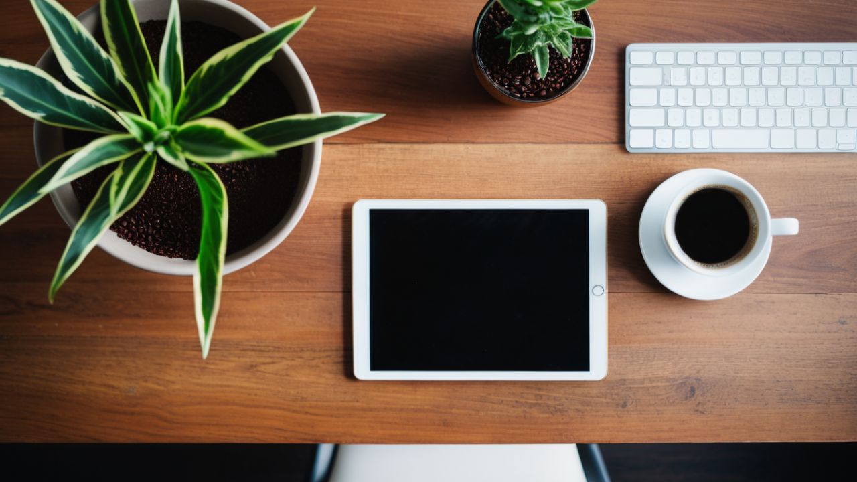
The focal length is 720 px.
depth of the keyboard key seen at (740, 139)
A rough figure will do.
Approx. 690 mm
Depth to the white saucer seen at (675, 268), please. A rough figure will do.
Approx. 678 mm
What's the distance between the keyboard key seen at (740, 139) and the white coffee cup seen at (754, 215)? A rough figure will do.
Approx. 90 mm
